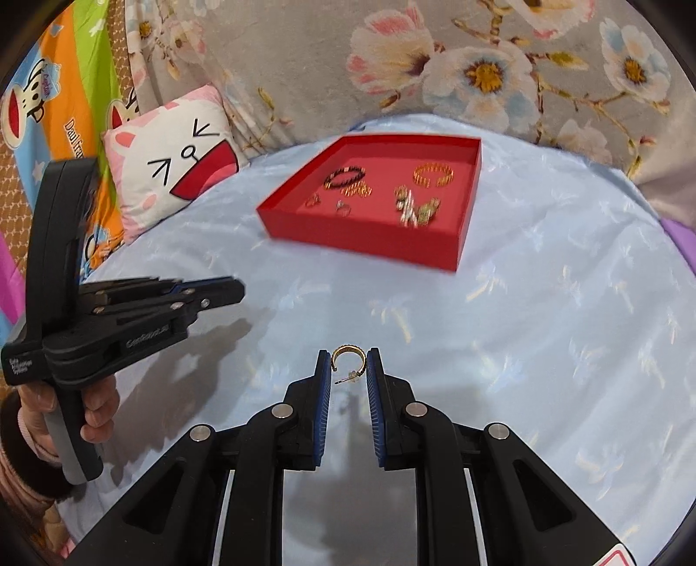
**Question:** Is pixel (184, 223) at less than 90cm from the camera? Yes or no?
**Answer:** yes

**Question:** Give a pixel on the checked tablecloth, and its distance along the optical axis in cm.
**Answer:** I can't answer that: there isn't a checked tablecloth in the photo.

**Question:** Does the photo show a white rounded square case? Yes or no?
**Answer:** no

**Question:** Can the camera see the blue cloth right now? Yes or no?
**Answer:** yes

